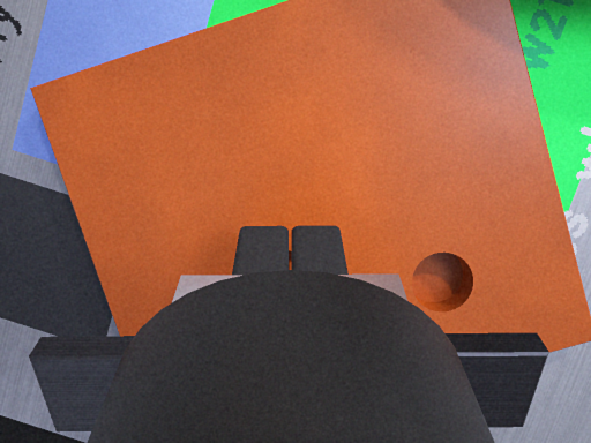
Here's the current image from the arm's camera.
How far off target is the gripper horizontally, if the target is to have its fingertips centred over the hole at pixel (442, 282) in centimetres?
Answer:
5.1
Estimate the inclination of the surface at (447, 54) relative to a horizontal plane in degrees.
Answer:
0
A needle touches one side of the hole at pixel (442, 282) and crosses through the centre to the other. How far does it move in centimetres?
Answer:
2.0
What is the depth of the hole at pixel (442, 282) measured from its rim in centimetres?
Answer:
1.1
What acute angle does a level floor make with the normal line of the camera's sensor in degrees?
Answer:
83
